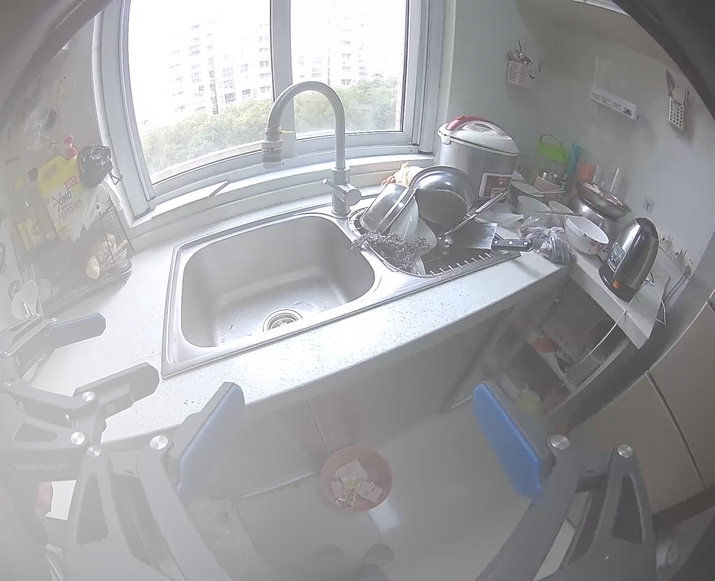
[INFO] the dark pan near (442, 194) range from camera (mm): 579
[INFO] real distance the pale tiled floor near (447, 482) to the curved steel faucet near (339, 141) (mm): 1145
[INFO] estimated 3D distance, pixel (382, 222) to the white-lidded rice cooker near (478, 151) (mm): 343
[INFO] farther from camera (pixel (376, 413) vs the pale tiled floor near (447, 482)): pale tiled floor near (447, 482)
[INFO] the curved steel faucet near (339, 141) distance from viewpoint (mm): 535
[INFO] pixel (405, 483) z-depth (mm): 848
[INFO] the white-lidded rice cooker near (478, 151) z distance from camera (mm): 581
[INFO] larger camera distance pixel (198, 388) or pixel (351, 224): pixel (351, 224)
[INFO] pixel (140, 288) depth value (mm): 472
